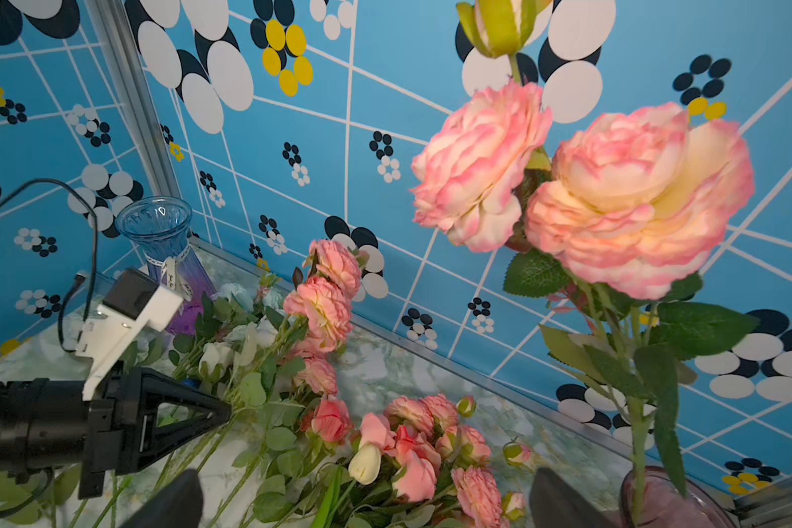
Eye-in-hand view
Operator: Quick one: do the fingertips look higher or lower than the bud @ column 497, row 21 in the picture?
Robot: In the picture, the fingertips appear lower than the bud @ column 497, row 21.
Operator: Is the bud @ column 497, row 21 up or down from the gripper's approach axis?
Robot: Go up.
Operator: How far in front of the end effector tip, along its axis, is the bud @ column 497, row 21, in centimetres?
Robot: 11.2 centimetres ahead.
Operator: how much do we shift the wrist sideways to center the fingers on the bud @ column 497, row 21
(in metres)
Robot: Probably 0.057 metres to the right.
